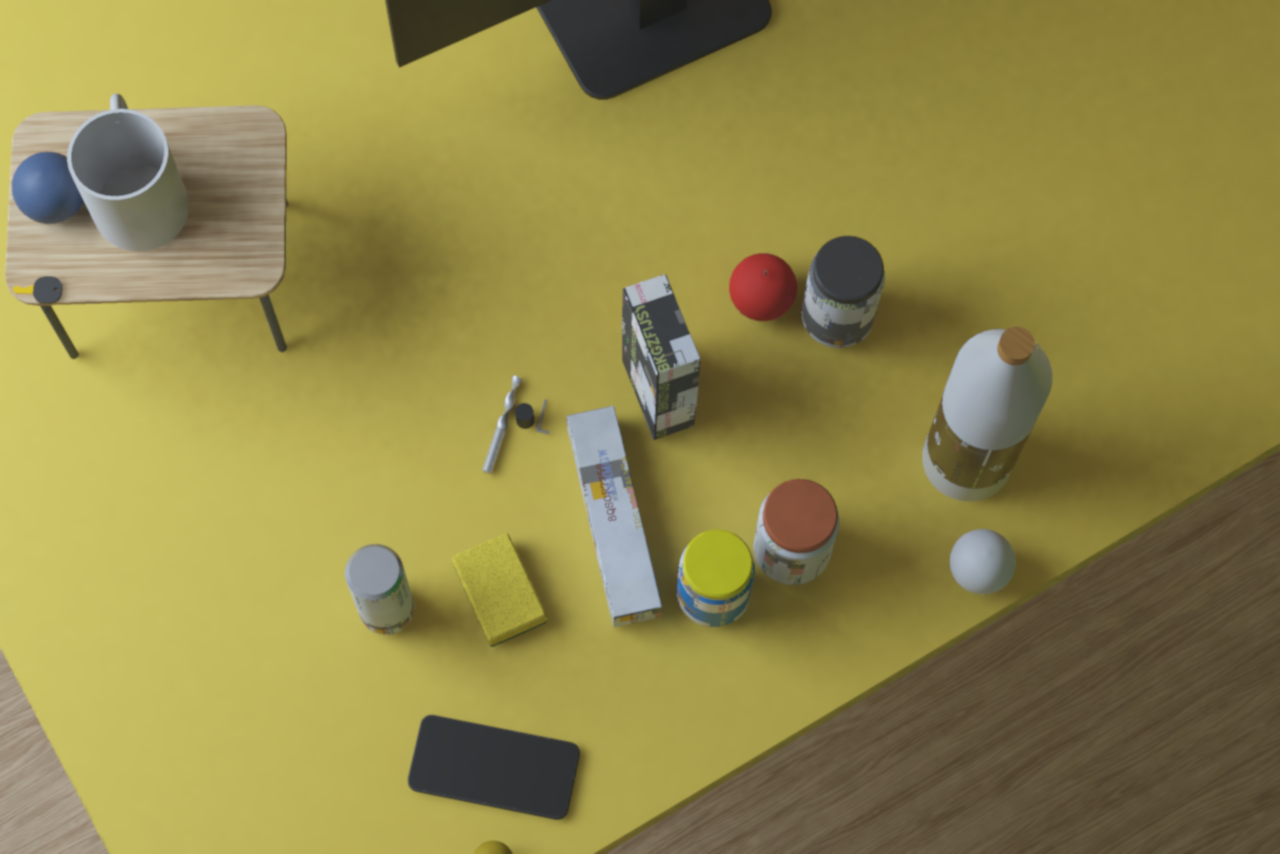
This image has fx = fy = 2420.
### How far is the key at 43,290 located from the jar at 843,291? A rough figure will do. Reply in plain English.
Straight line: 0.7 metres.

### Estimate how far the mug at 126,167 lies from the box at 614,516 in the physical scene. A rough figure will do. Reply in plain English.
Straight line: 0.6 metres.

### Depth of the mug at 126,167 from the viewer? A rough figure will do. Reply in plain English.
About 2.3 metres.

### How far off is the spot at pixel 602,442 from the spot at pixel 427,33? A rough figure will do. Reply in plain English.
Straight line: 0.4 metres.

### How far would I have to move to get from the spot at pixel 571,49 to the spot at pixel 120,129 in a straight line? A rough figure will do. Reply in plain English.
roughly 0.5 metres

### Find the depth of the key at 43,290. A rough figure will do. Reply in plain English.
Around 2.2 metres.

